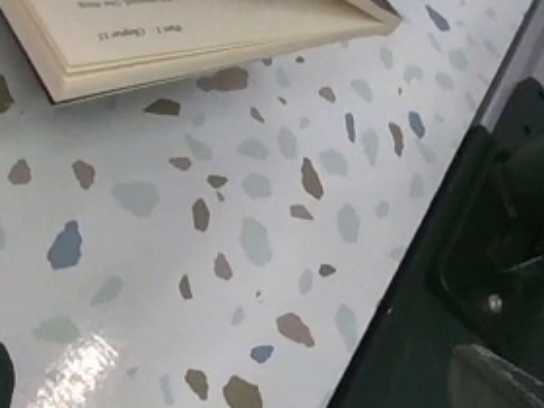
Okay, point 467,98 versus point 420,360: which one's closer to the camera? Closer: point 420,360
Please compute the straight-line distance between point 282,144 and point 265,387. It comes to 114 millimeters.
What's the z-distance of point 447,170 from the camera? Looks like 434 millimeters.
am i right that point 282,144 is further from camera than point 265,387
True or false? true
